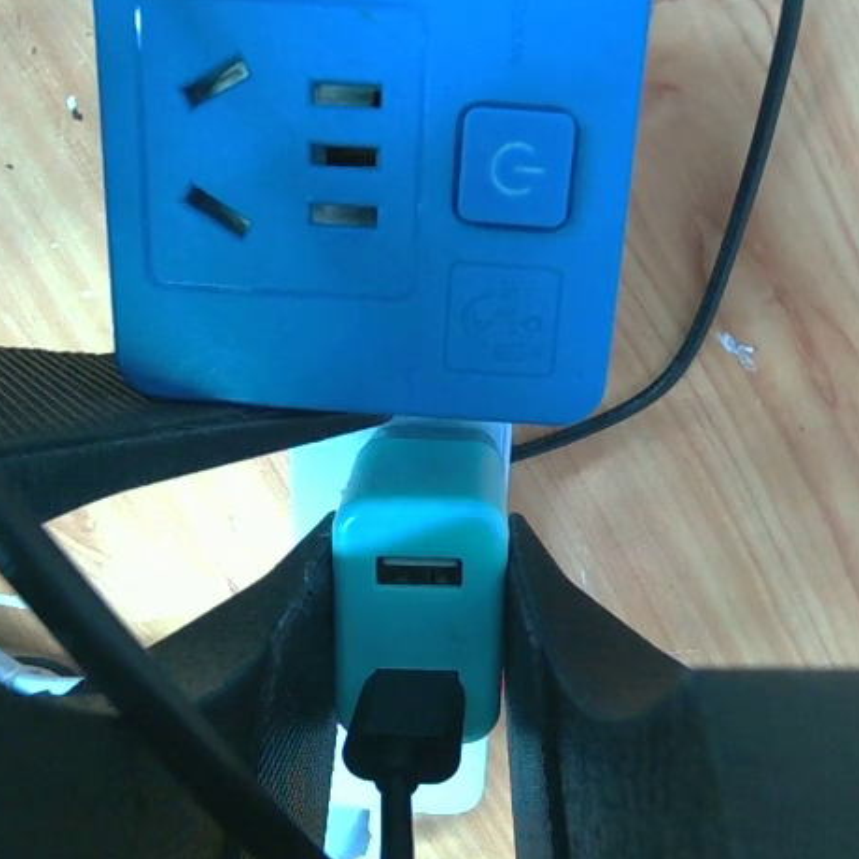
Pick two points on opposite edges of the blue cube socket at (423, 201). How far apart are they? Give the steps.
True size ≈ 5.8 cm
Edge pixels: (107, 201), (628, 201)
Size in the image = 628 − 107 = 521 px
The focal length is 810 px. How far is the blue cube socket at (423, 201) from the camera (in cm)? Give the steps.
Depth = focal length × true size / size in the image = 810 × 5.8 / 521 = 9.0 cm
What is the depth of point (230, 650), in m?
0.08
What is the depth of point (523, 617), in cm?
9.5
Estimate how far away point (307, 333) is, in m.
0.10
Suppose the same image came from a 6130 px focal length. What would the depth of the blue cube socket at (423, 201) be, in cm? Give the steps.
Depth = focal length × true size / size in the image = 6130 × 5.8 / 521 = 68.2 cm
